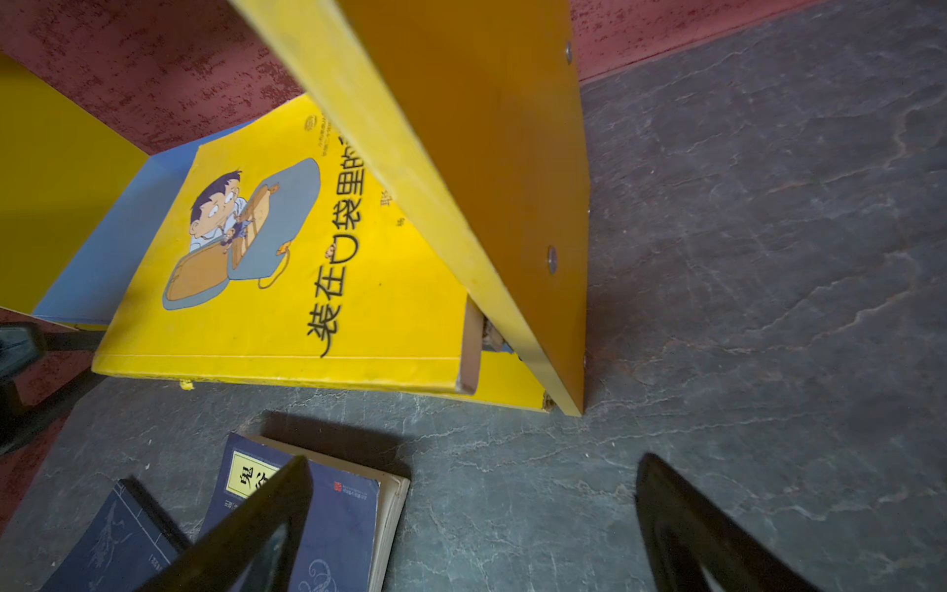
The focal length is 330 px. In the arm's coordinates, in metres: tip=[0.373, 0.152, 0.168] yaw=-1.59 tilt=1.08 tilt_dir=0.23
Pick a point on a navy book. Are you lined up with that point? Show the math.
Navy book: at (333, 558)
Spot straight below the gripper: (564, 495)
Error right in the picture ≈ -0.157 m
Error up in the picture ≈ -0.033 m
Picture right, in the arm's axes = (cos(yaw), sin(yaw)) = (cos(-1.59), sin(-1.59)) = (-0.019, -1.000)
Picture up, in the arm's axes = (-sin(yaw), cos(yaw)) = (1.000, -0.019)
Move = error right × picture right + error up × picture up = -0.157 × (-0.019, -1.000) + (-0.033) × (1.000, -0.019) = (-0.030, 0.158) m
New position = tip + move = (0.373, 0.152) + (-0.030, 0.158) = (0.343, 0.310) m
Length of the move = √((-0.030)² + 0.158²) = 0.161 m
Lined up (within 0.02 m)? 0.161 ≥ 0.02, so no
